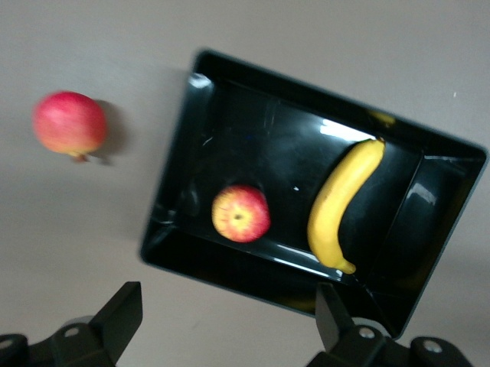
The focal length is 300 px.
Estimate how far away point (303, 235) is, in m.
0.427
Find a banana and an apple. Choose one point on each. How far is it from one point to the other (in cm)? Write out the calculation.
Banana: at (361, 160), depth ≈ 36.6 cm
Apple: at (240, 217), depth ≈ 35.3 cm
Gap across the image ≈ 16.4 cm
Depth gap = 36.6 - 35.3 = 1.3 cm
Distance = sqrt(gap across the image^2 + depth gap^2) = sqrt(16.4^2 + 1.3^2) = 16.5 cm
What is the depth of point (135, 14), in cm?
37.7
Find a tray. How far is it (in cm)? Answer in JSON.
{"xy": [257, 128], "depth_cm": 40.1}
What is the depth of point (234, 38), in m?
0.381
